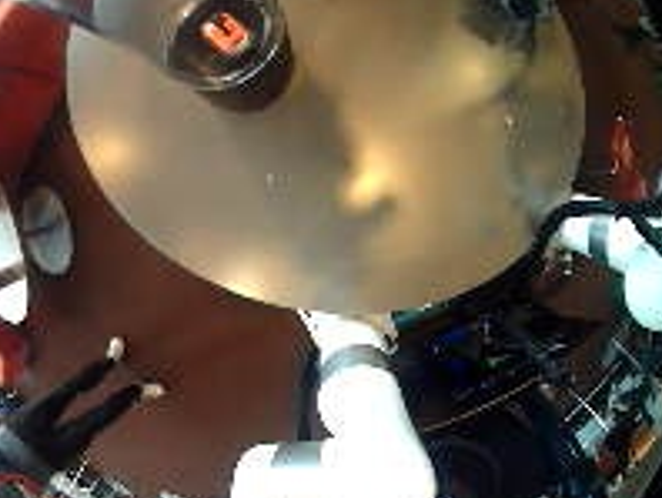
Based on this photo, what's the distance between the surface at x=336, y=285 and the round table seen at x=372, y=168 in inches?
6.2 in
Work out how far the surface at x=416, y=41 is from the camera's viewpoint. (in inches)
10.2 in
What's the straight distance from the surface at x=259, y=142 over to the surface at x=356, y=245 in inches?
7.0 in
